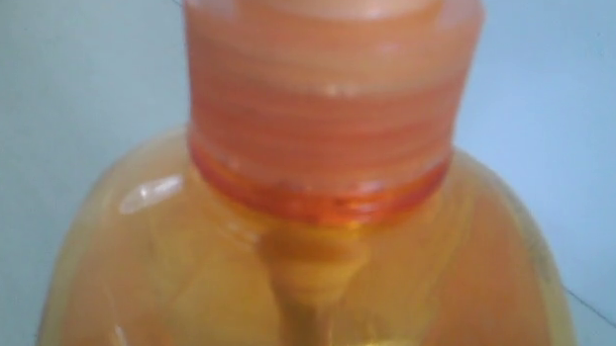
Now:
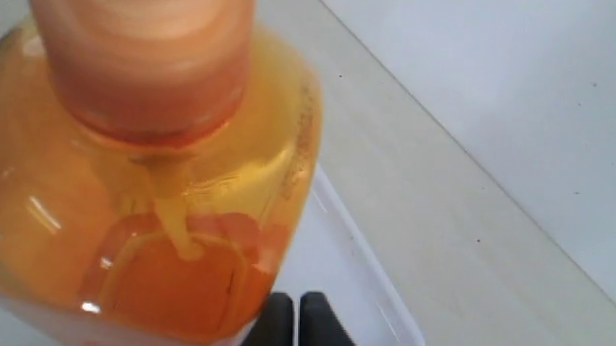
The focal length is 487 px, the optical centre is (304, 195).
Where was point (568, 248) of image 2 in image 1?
out of view
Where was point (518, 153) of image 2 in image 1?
out of view
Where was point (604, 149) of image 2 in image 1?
out of view
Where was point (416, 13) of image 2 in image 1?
[492, 167]
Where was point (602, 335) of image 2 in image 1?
out of view
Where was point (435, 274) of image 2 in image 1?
out of view
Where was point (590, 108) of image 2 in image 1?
out of view
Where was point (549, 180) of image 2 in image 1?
out of view
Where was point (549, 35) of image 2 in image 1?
out of view
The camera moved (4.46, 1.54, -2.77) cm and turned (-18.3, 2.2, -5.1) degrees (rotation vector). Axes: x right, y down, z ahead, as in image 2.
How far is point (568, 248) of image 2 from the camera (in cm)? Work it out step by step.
Match in image 1: out of view, so can't triangulate
Estimated depth ≈ 34.9 cm
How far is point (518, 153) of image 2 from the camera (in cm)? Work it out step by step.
Match in image 1: out of view, so can't triangulate
Estimated depth ≈ 34.6 cm
